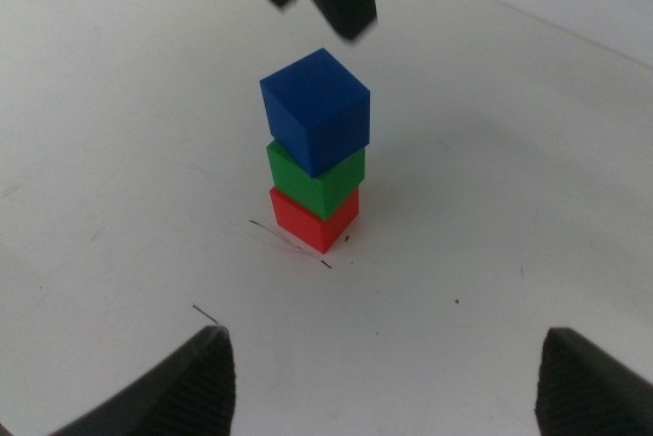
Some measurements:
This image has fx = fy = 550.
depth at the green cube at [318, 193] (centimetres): 37.3
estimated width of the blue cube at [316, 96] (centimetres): 6.9
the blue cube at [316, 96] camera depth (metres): 0.333
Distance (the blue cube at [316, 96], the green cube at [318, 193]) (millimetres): 70
